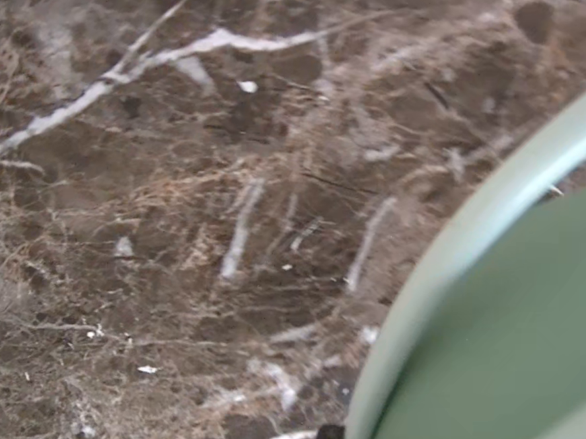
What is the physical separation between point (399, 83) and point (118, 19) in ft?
0.40

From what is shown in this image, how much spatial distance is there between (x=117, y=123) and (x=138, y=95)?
14 mm

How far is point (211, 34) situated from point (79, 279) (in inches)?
4.46

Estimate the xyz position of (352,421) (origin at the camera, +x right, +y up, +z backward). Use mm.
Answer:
(11, -33, -81)

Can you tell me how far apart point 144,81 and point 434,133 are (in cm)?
12.4

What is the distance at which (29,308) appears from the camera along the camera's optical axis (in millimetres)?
217

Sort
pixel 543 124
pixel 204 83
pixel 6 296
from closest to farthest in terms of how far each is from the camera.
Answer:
pixel 543 124 < pixel 204 83 < pixel 6 296

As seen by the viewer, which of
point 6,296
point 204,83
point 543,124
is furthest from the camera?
point 6,296

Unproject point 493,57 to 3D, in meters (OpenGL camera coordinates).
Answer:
(0.084, 0.063, -0.175)

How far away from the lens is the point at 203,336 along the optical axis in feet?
0.67

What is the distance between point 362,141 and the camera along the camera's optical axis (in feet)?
0.61

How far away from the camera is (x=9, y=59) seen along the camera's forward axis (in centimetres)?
20.9

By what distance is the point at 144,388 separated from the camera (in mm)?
211

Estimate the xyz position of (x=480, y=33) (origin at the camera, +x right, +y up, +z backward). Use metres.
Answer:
(0.078, 0.072, -0.175)

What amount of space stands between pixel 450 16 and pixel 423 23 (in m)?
0.01

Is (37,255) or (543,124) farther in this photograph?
(37,255)

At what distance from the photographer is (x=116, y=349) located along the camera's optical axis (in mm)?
212

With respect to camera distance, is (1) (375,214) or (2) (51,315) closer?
(1) (375,214)

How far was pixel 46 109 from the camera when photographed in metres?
0.21

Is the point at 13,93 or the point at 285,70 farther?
the point at 13,93

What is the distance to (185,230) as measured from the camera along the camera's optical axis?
0.20m

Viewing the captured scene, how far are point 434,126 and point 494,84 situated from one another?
0.099ft

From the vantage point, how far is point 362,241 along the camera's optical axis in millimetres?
190
